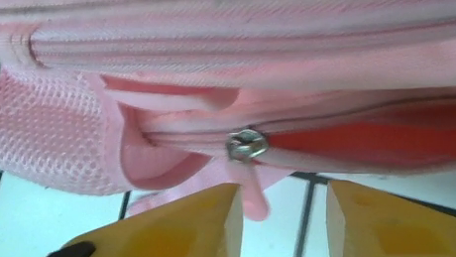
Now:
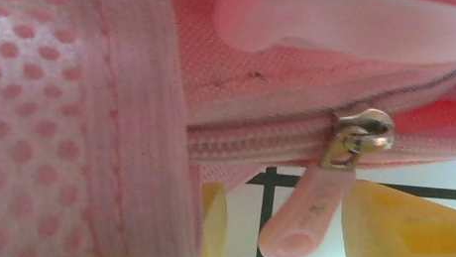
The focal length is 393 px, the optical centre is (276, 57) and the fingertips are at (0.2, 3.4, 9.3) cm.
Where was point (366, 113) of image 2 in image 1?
[243, 132]
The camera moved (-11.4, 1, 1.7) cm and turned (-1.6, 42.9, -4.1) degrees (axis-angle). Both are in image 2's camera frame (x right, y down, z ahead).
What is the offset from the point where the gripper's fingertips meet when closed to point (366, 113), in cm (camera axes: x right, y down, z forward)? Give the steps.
Match in image 1: (243, 132)
Lens distortion: small
Corrected for the turn = (243, 132) rotated by (1.6, -42.9, 4.1) degrees = (-163, 135)
Shift in x = -163 − 366 = -529 px
Pixels from centre = -163 − 276 = -439 px
Depth = (focal length × move right − pixels from centre × move ahead) / shift = (393 × (-11.4) − (-439) × 1.7) / (-529) = (-4480.2 − (-746.3)) / (-529) = -3733.9 / (-529) = 7.1 cm
Right of the camera = (x − centre x) × depth / focal length = (366 − 276) × 7.1 / 393 = 1.6 cm
Down from the camera = (y − centre y) × depth / focal length = (113 − 57) × 7.1 / 393 = 1.0 cm
From the fingertips = (right, down, depth) − fingertips = (1.6, 1.0, 7.1) − (0.2, 3.4, 9.3) = (1.4, -2.4, -2.2) cm
Is that point where the fingertips would close? no
